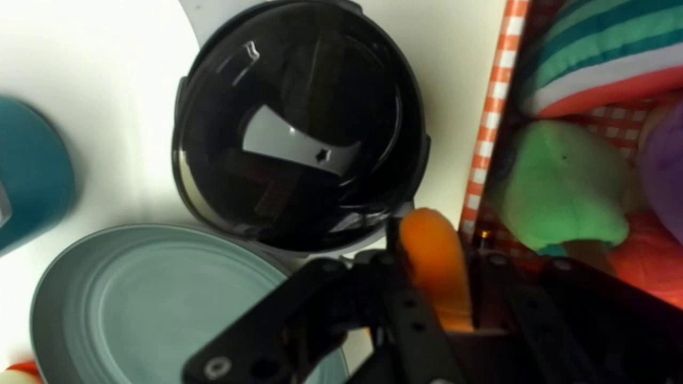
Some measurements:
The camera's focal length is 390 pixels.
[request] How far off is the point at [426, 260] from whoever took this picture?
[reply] The camera is 13.6 cm from the point at [426, 260].
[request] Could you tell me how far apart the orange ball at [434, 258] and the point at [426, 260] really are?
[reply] About 0.3 cm apart.
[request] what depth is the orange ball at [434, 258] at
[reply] About 13.6 cm.
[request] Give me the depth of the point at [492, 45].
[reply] Depth: 22.9 cm.
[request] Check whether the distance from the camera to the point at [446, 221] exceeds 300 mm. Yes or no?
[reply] no
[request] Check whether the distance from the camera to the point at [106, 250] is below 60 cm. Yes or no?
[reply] yes
